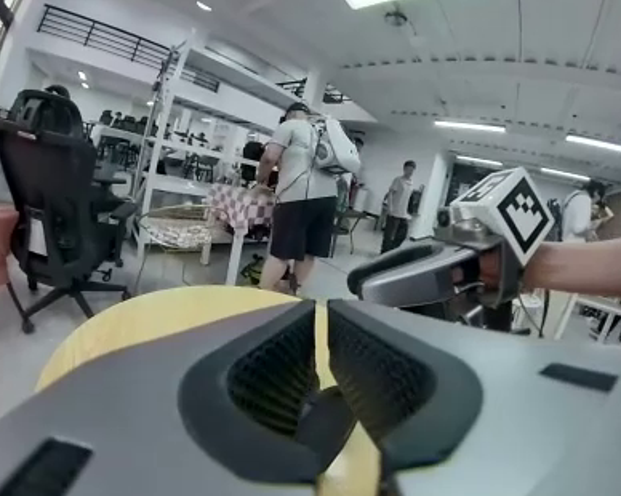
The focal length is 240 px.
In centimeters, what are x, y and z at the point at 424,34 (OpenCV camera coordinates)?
(128.7, -224.7, 179.6)

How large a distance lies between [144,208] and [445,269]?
7.049 feet

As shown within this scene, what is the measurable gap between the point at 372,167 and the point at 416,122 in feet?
4.837

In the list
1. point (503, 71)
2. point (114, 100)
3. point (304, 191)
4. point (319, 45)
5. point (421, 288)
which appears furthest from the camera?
point (114, 100)

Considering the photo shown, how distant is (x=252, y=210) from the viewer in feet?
5.475

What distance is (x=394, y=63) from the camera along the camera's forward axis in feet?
8.481

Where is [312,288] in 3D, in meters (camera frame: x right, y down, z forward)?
(0.024, 0.411, 2.468)

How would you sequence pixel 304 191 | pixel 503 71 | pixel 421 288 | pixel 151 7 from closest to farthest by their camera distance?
pixel 421 288 < pixel 304 191 < pixel 503 71 < pixel 151 7

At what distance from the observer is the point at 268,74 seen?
21.716 feet

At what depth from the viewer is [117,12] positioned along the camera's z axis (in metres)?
3.317

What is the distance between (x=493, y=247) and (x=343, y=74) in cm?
414.8

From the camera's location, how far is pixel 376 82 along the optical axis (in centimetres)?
326.6

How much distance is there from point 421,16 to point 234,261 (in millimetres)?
2883

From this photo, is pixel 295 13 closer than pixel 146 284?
No

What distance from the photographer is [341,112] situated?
478.5cm

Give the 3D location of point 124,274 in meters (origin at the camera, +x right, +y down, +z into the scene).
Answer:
(-1.342, 0.259, 1.552)

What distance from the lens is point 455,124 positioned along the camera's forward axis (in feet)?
10.641

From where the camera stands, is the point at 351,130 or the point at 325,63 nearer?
the point at 325,63

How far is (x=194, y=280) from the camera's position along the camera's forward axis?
1.836 metres

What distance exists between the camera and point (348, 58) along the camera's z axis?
9.033 feet

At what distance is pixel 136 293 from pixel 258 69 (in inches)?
318.22

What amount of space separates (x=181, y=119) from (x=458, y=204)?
27.177 ft

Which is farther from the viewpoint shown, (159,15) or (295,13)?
(159,15)
